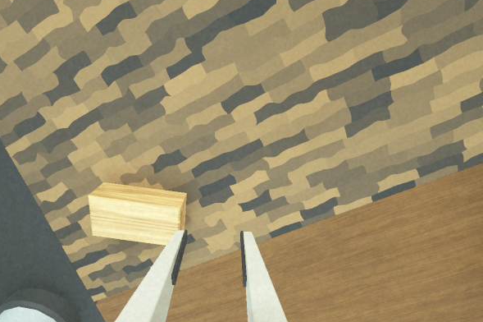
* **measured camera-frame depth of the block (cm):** 20.7
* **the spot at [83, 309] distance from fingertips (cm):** 23.5
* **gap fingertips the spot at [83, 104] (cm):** 14.8
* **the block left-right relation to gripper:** left
